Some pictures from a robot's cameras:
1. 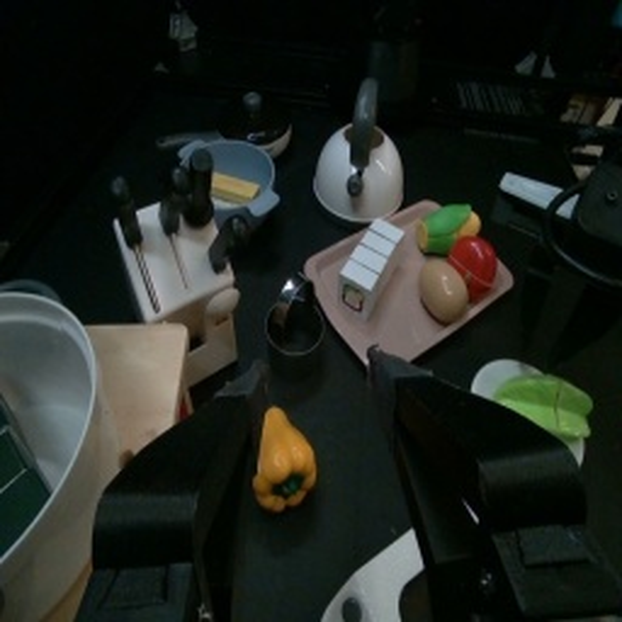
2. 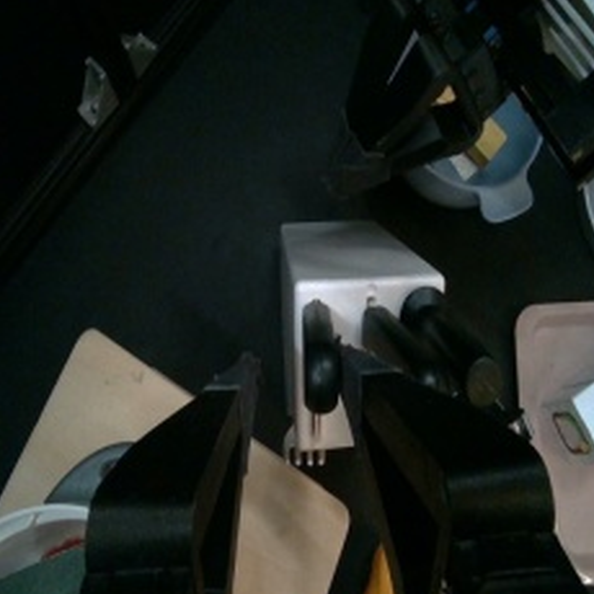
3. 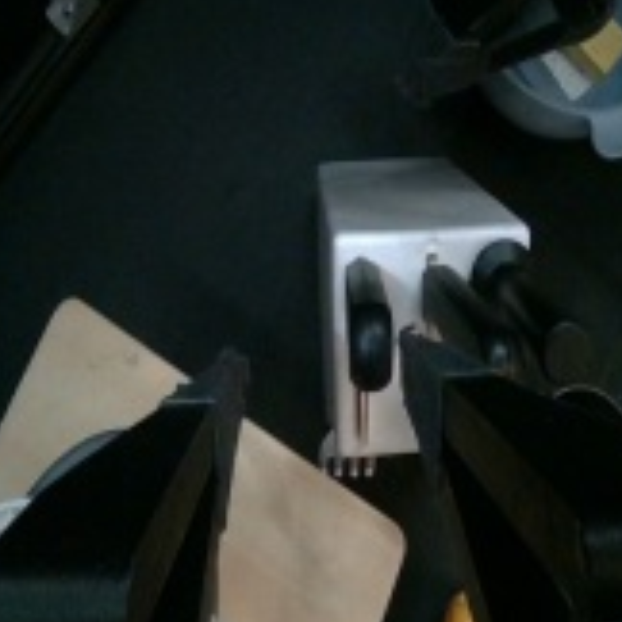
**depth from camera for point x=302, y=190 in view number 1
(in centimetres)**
~53.4 cm.

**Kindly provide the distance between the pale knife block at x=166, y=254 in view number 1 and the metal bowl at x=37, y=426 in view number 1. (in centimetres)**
~11.6 cm.

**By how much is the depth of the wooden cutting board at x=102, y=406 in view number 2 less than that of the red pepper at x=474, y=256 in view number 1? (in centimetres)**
22.4 cm.

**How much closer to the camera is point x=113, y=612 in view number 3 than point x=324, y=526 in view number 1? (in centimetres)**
23.1 cm.

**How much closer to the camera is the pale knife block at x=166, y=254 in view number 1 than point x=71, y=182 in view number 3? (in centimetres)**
8.8 cm.

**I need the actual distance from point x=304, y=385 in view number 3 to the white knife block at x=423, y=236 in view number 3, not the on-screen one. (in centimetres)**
~14.4 cm.

